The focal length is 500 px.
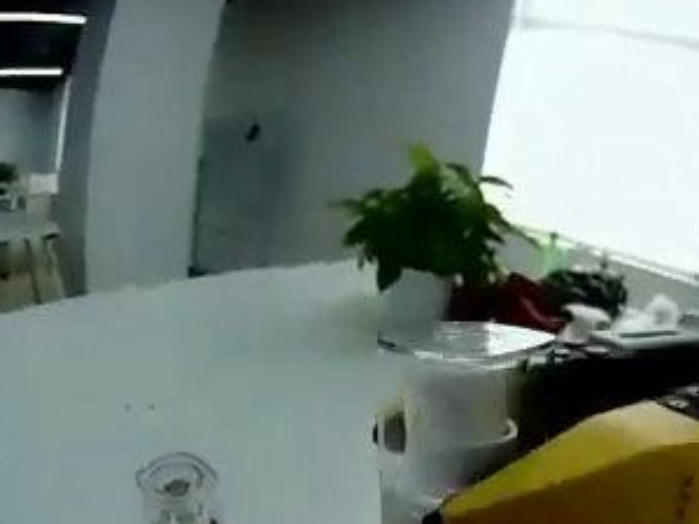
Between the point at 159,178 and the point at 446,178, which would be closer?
the point at 446,178

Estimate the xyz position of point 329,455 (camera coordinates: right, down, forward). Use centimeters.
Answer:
(-2.7, 21.7, 53.1)

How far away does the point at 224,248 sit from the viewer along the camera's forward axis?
3.483m

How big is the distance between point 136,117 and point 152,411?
2.372m

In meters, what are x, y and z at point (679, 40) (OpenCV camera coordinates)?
(1.448, -1.165, 1.802)

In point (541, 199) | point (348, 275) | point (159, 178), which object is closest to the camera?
point (348, 275)

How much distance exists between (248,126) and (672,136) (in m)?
2.598

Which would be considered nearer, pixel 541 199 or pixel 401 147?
pixel 541 199

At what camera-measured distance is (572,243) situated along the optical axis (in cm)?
213.5

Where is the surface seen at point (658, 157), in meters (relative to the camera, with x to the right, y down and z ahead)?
(1.352, -0.552, 1.904)

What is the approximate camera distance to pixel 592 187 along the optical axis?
210.0 centimetres

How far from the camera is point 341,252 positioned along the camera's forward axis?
295.1 centimetres

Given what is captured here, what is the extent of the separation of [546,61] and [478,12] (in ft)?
1.613

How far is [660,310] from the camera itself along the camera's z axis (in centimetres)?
144.1

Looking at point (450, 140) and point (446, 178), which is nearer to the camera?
point (446, 178)

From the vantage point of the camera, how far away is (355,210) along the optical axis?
1066 millimetres

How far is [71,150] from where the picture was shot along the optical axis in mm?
2500

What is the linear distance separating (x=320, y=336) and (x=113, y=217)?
6.956 feet

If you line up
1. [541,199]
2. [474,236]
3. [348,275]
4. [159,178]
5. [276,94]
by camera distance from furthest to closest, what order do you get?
[276,94] > [159,178] > [541,199] > [348,275] > [474,236]

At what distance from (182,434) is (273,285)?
2.445ft

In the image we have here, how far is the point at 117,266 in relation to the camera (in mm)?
2647

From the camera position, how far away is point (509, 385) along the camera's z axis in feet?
0.254

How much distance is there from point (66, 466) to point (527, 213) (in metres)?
2.243
